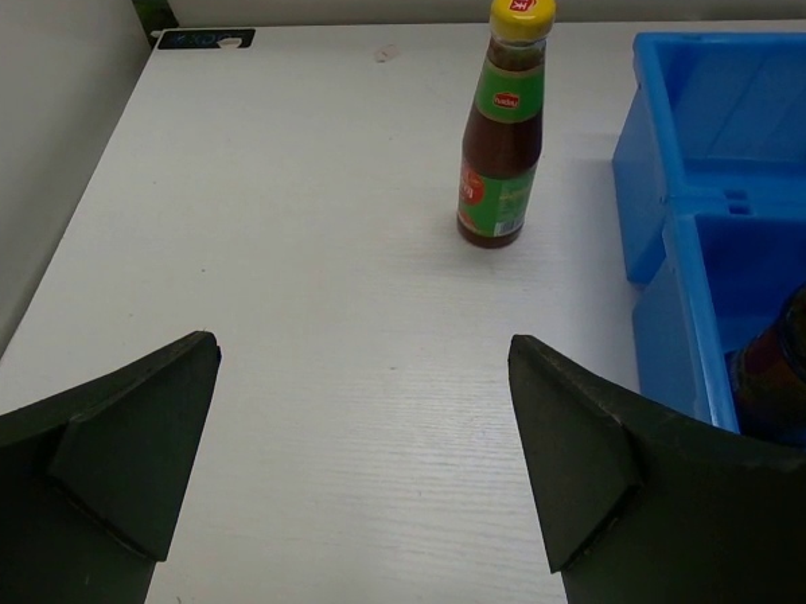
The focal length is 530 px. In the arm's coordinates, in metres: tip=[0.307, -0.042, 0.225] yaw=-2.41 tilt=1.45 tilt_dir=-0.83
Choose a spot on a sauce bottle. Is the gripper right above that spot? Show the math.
Sauce bottle: at (501, 149)
Where the gripper would land: (388, 498)
Gap right in the picture ≈ 0.076 m
Gap up in the picture ≈ 0.186 m
Picture right, in the arm's axes = (cos(yaw), sin(yaw)) = (cos(-2.41), sin(-2.41)) = (-0.744, -0.668)
Picture up, in the arm's axes = (-sin(yaw), cos(yaw)) = (0.668, -0.744)
Move = gap right × picture right + gap up × picture up = 0.076 × (-0.744, -0.668) + 0.186 × (0.668, -0.744) = (0.068, -0.189) m
New position = tip + move = (0.307, -0.042) + (0.068, -0.189) = (0.375, -0.231) m
Distance to move = √(0.068² + (-0.189)²) = 0.201 m
Lined up (within 0.02 m)? 0.201 ≥ 0.02, so no
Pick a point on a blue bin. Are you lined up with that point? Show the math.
Blue bin: at (716, 160)
Where the gripper would land: (388, 498)
Gap right in the picture ≈ 0.278 m
Gap up in the picture ≈ 0.264 m
Picture right, in the arm's axes = (cos(yaw), sin(yaw)) = (cos(-2.41), sin(-2.41)) = (-0.744, -0.668)
Picture up, in the arm's axes = (-sin(yaw), cos(yaw)) = (0.668, -0.744)
Move = gap right × picture right + gap up × picture up = 0.278 × (-0.744, -0.668) + 0.264 × (0.668, -0.744) = (-0.030, -0.382) m
New position = tip + move = (0.307, -0.042) + (-0.030, -0.382) = (0.277, -0.424) m
Distance to move = √((-0.030)² + (-0.382)²) = 0.383 m
Lined up (within 0.02 m)? 0.383 ≥ 0.02, so no
